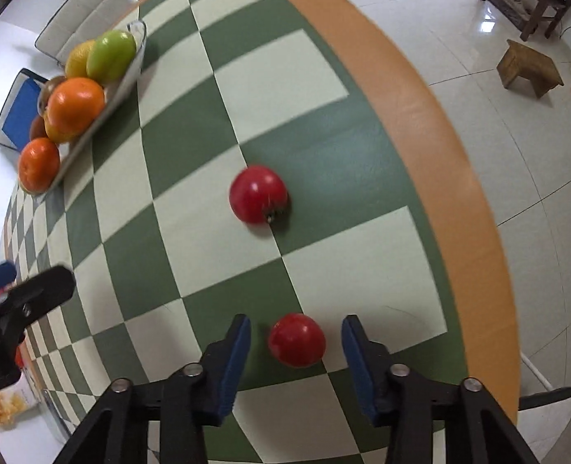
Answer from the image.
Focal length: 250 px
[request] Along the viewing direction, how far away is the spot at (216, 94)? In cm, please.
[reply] 16.4
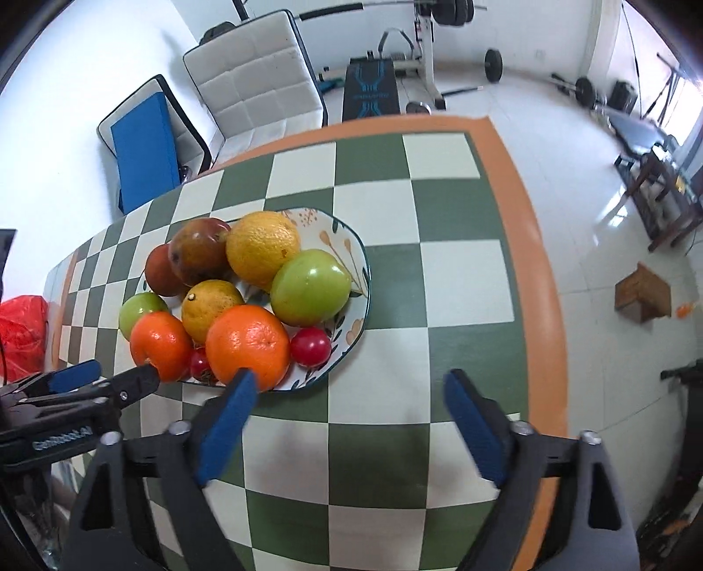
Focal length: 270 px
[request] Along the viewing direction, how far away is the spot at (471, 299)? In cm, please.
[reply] 20.8
